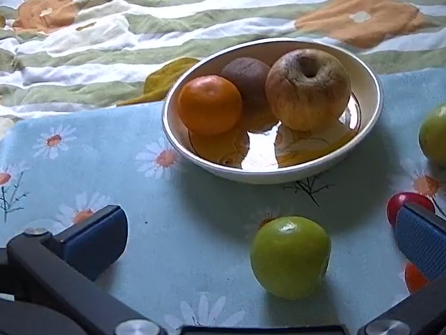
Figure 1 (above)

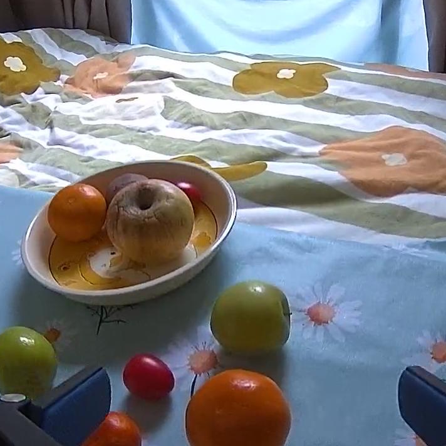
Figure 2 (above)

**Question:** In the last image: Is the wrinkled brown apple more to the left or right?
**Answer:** left

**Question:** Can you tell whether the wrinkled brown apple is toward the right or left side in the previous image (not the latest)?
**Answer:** right

